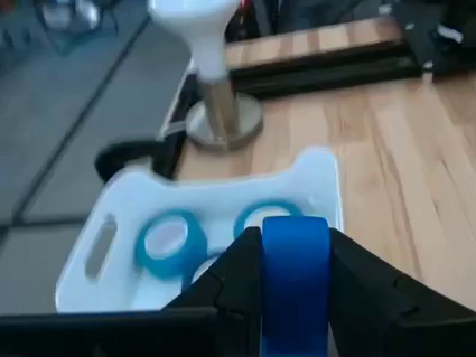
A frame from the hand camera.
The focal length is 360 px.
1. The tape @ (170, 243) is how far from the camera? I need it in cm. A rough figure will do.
Approximately 32 centimeters.
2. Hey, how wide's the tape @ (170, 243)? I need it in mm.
Approximately 65 millimeters.
